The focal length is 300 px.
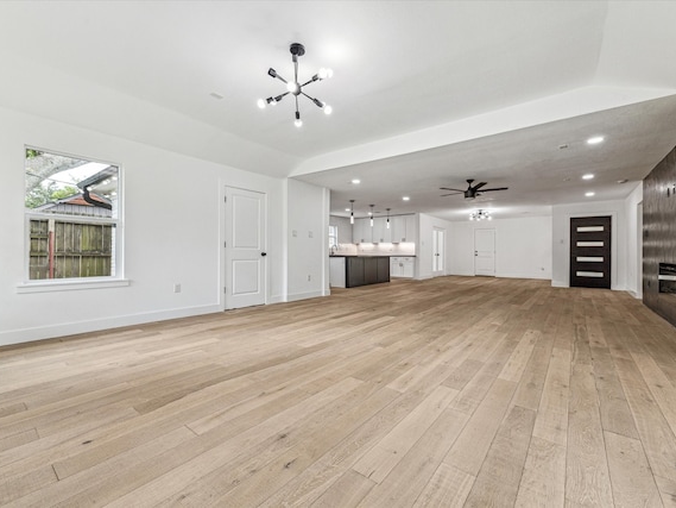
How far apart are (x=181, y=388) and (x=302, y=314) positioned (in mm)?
2677

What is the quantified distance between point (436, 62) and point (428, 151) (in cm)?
166

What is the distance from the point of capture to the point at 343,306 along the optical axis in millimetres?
5557

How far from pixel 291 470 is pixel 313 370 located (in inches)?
45.3

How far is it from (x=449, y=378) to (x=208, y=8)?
3232 mm

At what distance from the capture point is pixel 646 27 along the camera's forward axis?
213cm

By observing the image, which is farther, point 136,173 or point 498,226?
point 498,226

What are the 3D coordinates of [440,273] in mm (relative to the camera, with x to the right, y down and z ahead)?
(4247, 788, 12479)

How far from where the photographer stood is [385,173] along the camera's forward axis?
5.65 metres

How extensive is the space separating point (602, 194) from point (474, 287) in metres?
3.84

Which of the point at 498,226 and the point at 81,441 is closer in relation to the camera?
the point at 81,441

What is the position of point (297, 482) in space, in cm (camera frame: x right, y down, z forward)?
(-17, 96, 128)

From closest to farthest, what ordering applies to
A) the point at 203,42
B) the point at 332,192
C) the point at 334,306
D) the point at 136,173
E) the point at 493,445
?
the point at 493,445, the point at 203,42, the point at 136,173, the point at 334,306, the point at 332,192

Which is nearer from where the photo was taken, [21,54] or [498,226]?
[21,54]

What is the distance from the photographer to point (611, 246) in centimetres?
810

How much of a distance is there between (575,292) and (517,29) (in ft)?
24.9

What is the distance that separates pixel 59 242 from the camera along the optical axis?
12.2 feet

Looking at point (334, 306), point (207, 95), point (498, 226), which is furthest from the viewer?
point (498, 226)

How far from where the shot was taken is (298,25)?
2.32 m

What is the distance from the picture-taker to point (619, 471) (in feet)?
4.28

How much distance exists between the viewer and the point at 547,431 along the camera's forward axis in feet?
5.31

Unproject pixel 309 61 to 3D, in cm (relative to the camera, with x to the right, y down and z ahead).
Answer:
(-26, -174, 275)

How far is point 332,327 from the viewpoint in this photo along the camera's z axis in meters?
3.93
